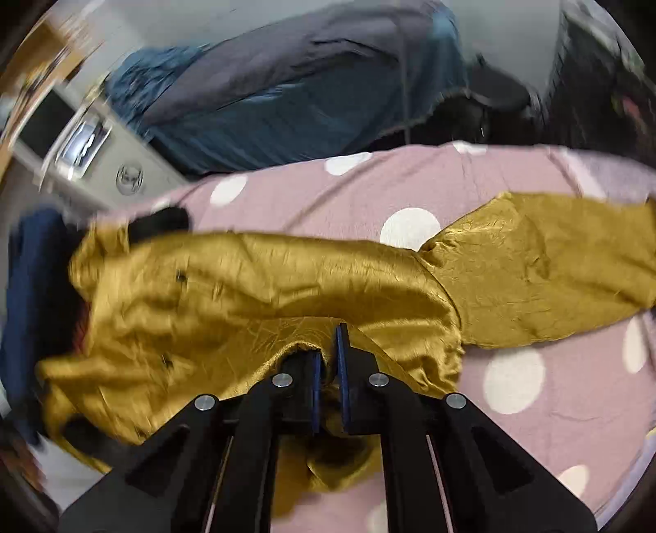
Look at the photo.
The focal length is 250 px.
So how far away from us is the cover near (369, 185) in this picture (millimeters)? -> 304 millimeters.
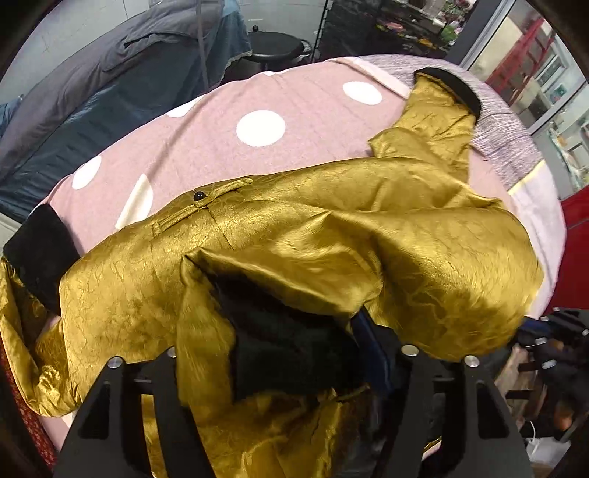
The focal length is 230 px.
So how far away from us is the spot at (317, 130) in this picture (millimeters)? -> 298 millimeters.
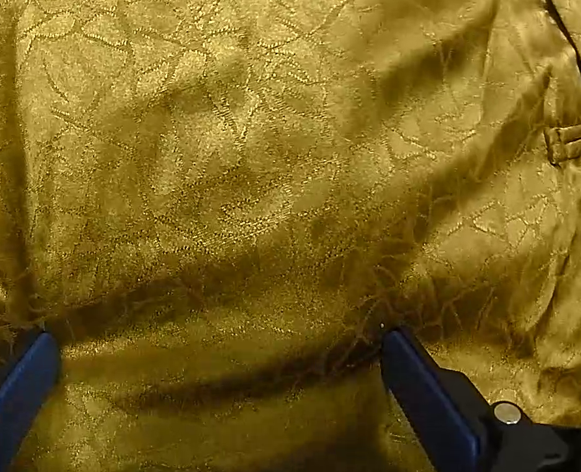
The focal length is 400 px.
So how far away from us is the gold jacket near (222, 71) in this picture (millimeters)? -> 104 millimeters.
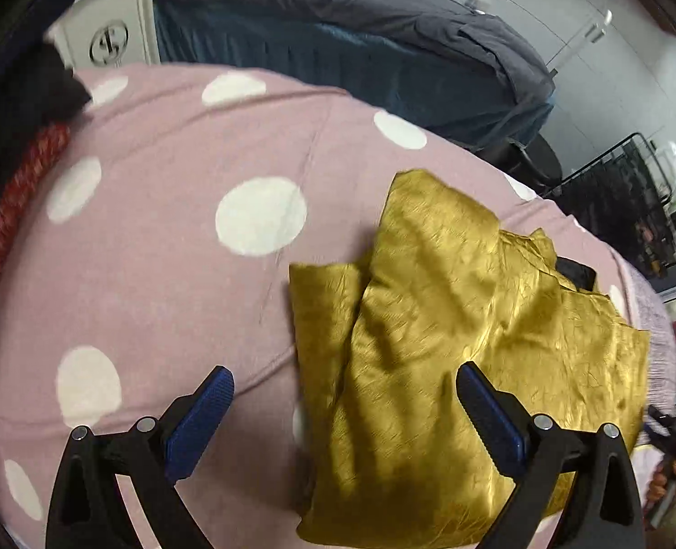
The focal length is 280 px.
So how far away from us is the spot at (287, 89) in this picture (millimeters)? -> 279 millimeters.
